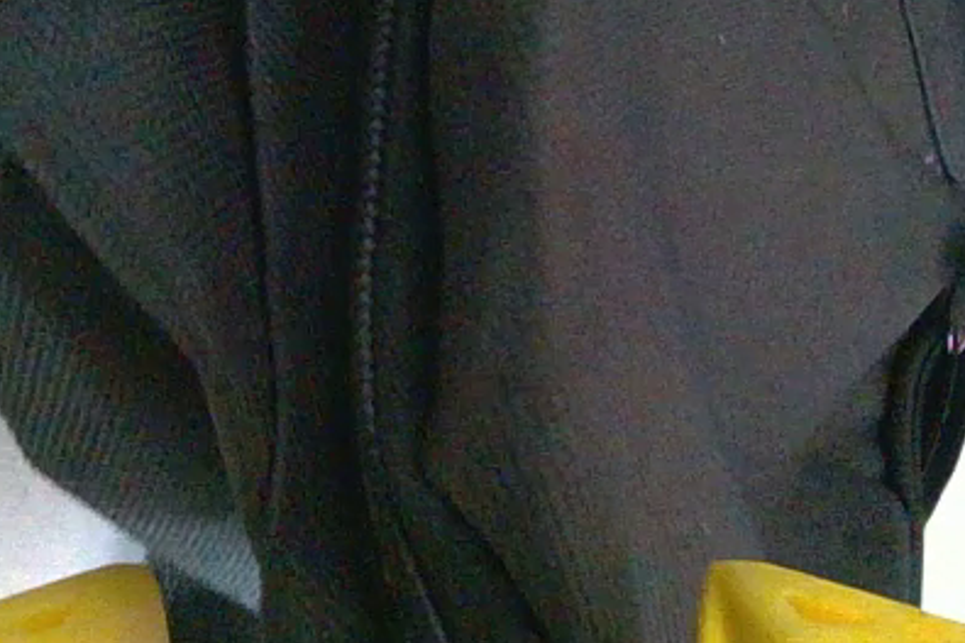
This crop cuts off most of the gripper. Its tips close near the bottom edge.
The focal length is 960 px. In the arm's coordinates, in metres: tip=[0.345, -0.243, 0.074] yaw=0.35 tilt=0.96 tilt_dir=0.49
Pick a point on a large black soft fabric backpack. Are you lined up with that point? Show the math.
Large black soft fabric backpack: at (448, 116)
Where the gripper would land if lowered straight down: (371, 585)
Gap right in the image ≈ 0.021 m
Gap up in the image ≈ 0.043 m
Image right, in the arm's axes = (cos(yaw), sin(yaw)) = (cos(0.35), sin(0.35)) = (0.939, 0.343)
Image up, in the arm's axes = (-sin(yaw), cos(yaw)) = (-0.343, 0.939)
Move = gap right × image right + gap up × image up = 0.021 × (0.939, 0.343) + 0.043 × (-0.343, 0.939) = (0.005, 0.048) m
New position = tip + move = (0.345, -0.243) + (0.005, 0.048) = (0.350, -0.195) m
Length of the move = √(0.005² + 0.048²) = 0.048 m
Lined up (within 0.02 m)? 0.048 ≥ 0.02, so no
